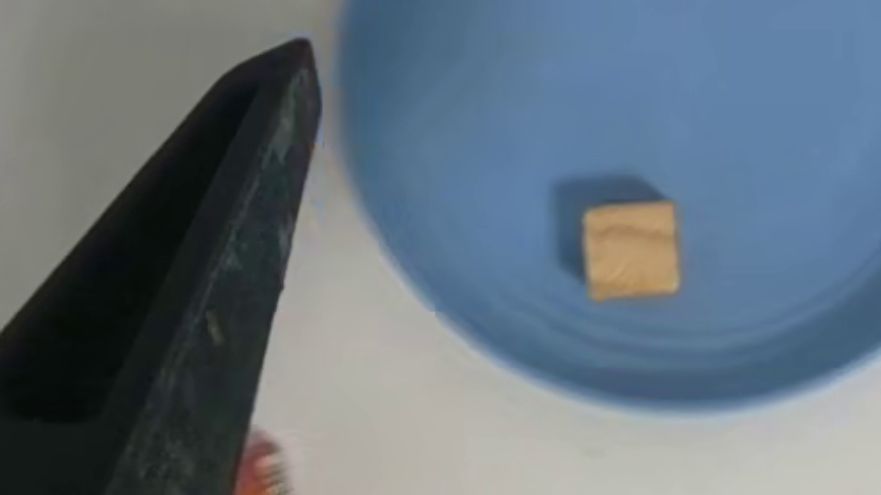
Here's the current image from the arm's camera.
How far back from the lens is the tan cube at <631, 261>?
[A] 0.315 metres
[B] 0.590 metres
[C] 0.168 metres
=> A
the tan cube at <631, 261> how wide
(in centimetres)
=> 2.6 centimetres.
